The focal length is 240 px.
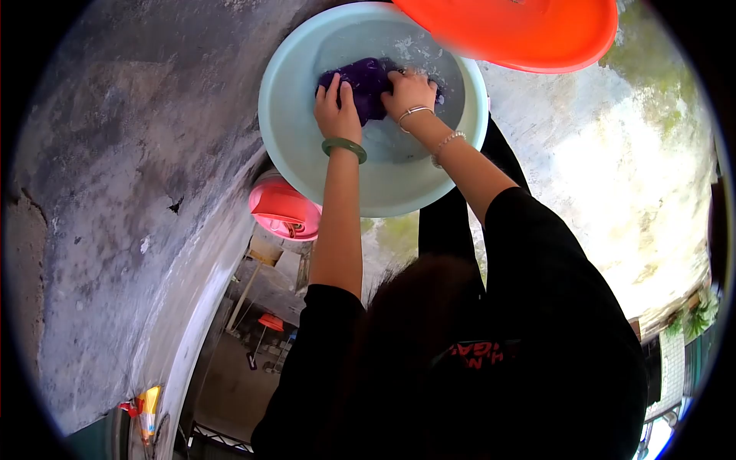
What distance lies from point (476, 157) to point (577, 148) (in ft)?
3.01

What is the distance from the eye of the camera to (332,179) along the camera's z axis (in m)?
0.33

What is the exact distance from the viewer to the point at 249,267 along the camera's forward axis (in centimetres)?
217.9

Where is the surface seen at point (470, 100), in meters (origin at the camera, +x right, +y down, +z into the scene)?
(0.171, -0.227, 0.318)

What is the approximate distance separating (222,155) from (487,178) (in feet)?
1.53

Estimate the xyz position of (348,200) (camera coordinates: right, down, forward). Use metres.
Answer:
(-0.025, -0.050, 0.326)

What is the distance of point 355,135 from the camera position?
31.9 centimetres

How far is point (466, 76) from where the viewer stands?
0.29m

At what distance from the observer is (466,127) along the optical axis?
1.157 feet

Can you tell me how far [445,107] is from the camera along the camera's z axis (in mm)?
360

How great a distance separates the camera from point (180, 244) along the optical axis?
1.257ft

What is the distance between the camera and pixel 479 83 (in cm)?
28.3

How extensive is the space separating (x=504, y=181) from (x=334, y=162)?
0.23 m

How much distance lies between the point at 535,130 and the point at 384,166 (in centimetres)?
73.6

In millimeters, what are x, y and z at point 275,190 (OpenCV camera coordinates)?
(-265, -133, 643)

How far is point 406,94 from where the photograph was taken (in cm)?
31.0

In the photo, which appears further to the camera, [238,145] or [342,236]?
[238,145]

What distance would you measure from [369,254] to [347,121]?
52.58 inches

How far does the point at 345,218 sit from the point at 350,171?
6.7 cm
